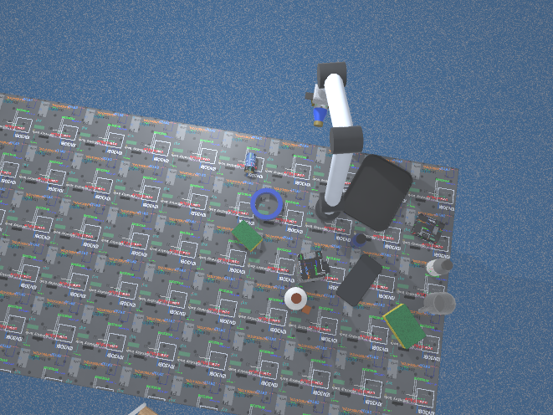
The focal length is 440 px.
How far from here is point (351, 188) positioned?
4.804 feet

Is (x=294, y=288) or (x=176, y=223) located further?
(x=176, y=223)

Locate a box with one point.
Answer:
[309,267]

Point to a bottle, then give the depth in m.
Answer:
[358,241], 1.341 m

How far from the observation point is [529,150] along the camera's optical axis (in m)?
2.156

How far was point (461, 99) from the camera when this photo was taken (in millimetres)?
2211

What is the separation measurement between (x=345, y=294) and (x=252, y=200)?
420 millimetres

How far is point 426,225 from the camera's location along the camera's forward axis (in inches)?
55.59

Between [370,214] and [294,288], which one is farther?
[370,214]

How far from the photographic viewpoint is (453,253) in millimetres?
2045

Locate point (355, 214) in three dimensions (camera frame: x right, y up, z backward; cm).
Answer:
(26.1, -2.4, -144.5)

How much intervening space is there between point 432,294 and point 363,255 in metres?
0.238

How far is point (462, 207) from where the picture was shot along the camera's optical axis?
2093mm

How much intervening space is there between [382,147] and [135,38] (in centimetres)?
136.6

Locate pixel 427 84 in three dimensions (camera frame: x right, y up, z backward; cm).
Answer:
(75.7, 61.8, -222.9)

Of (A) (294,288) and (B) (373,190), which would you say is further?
(B) (373,190)

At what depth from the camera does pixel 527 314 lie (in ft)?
6.518

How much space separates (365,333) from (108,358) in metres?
0.796

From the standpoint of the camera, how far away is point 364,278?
1.396 meters
